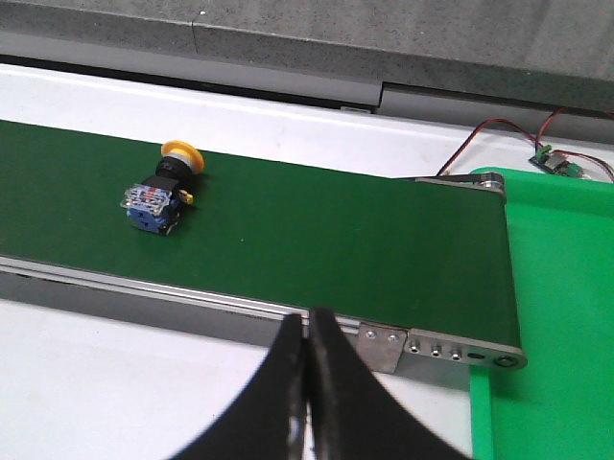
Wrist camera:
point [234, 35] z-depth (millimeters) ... 540
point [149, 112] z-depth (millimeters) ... 581
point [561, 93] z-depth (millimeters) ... 516
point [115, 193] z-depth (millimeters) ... 401
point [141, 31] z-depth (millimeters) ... 557
